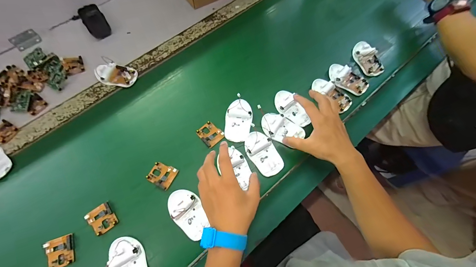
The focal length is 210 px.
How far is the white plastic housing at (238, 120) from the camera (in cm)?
45.8
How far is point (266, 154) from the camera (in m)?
0.43
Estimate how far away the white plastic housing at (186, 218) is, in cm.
39.4
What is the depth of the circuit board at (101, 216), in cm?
39.5
